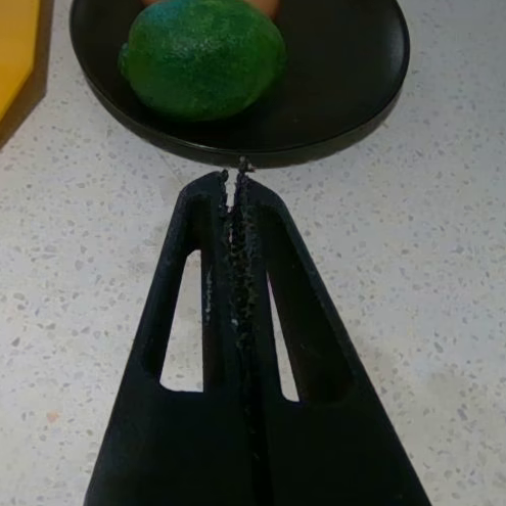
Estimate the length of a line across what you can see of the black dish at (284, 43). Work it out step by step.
Real size ≈ 19.9 cm
Edge pixels: (70, 37), (409, 47)
Apparent size = √((409 - 70)² + (47 - 37)²) = 339 px
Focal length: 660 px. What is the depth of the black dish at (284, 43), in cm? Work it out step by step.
Distance = focal length × real size / apparent size = 660 × 19.9 / 339 = 38.7 cm
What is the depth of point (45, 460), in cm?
27.3
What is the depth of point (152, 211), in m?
0.339
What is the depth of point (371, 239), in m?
0.337
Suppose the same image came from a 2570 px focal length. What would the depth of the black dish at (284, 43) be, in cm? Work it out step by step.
Distance = focal length × real size / apparent size = 2570 × 19.9 / 339 = 150.9 cm
